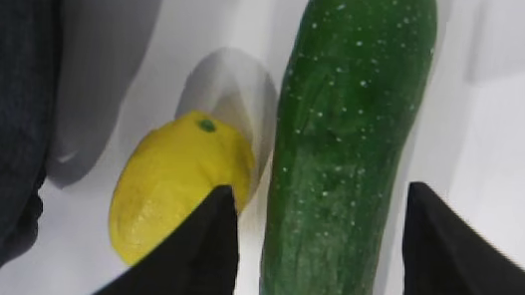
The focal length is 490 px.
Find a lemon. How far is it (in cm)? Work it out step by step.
Pixel: (193, 155)
Opposite edges: (109, 214), (249, 144)
Size in the image = sqrt((249 - 109)^2 + (214 - 144)^2) = 157 px
Actual size: about 5.9 cm
Depth = focal length * actual size / size in the image = 490 * 5.9 / 157 = 18.4 cm
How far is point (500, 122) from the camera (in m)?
0.16
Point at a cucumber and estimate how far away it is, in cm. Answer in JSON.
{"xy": [355, 78], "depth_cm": 13.7}
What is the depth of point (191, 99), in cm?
23.4
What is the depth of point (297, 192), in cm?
15.0
